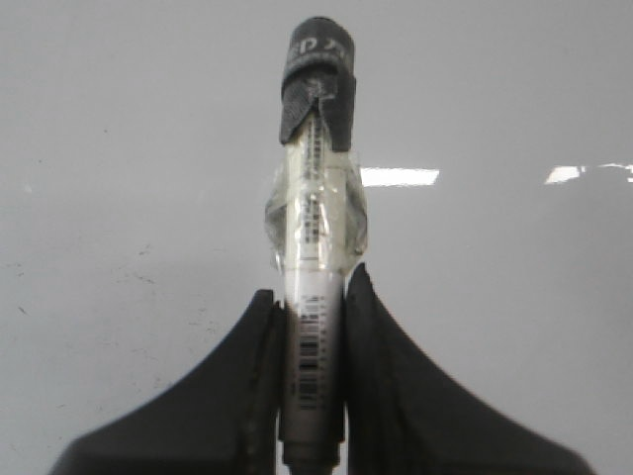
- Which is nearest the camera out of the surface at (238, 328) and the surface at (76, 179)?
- The surface at (238, 328).
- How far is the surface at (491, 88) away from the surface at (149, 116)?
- The distance is about 18.0 centimeters.
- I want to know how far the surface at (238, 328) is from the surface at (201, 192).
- I get 15.3 centimeters.
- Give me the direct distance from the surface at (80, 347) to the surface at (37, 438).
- approx 4.8 centimeters
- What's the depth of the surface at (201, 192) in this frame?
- It's roughly 24.4 centimeters from the lens.
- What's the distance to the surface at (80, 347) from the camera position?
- Its depth is about 23.7 centimeters.
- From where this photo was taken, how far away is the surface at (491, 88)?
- 26.6 centimeters or so.
